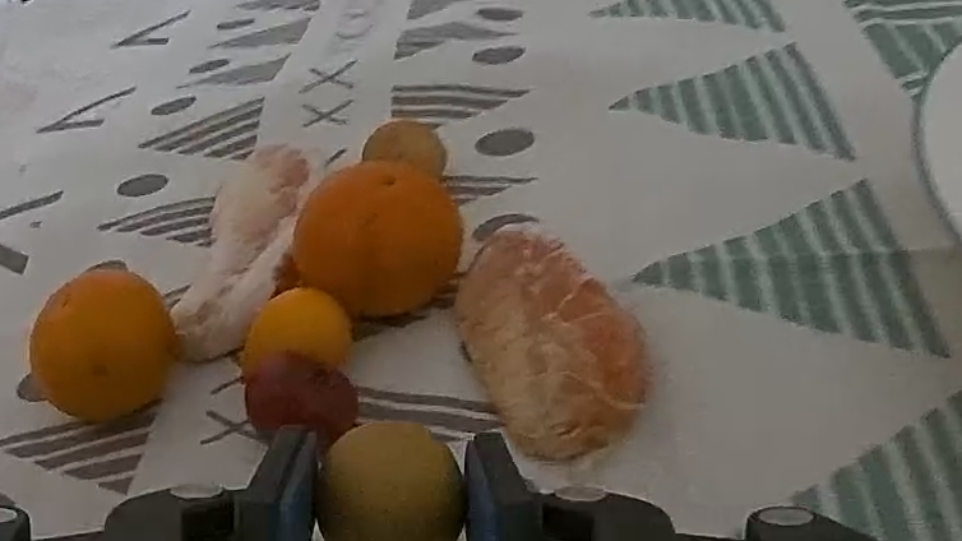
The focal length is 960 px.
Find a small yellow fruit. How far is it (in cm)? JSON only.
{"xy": [387, 505], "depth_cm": 11.7}
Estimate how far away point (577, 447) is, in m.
0.196
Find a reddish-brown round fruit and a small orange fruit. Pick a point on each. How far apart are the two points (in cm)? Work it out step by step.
Reddish-brown round fruit: at (288, 391), depth ≈ 20.8 cm
Small orange fruit: at (103, 345), depth ≈ 22.4 cm
Difference in the image plane ≈ 4.8 cm
Depth difference = 22.4 - 20.8 = 1.6 cm
Distance = sqrt(difference in the image plane^2 + depth difference^2) = sqrt(4.8^2 + 1.6^2) = 5.1 cm
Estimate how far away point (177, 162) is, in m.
0.339
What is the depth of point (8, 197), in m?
0.340
